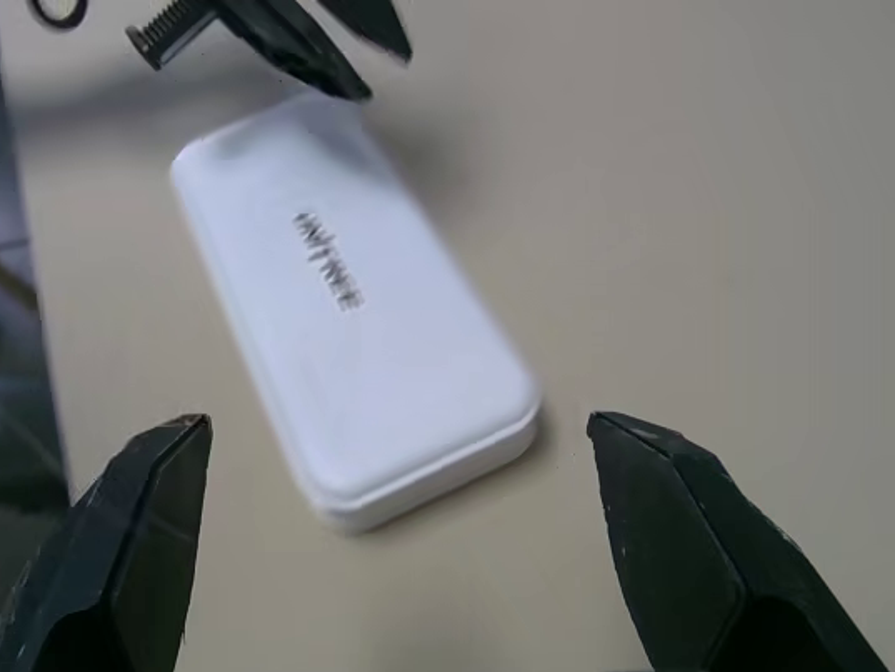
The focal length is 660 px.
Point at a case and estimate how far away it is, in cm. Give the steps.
Location: (362, 334)
Edge pixels: (242, 353), (448, 255)
Span in the image = √((448 - 242)² + (353 - 255)²) = 228 px
Real span ≈ 9.3 cm
Distance = focal length × real span / span in the image = 660 × 9.3 / 228 = 26.9 cm
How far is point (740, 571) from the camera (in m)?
0.079
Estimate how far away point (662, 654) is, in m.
0.094
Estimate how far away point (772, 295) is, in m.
0.249
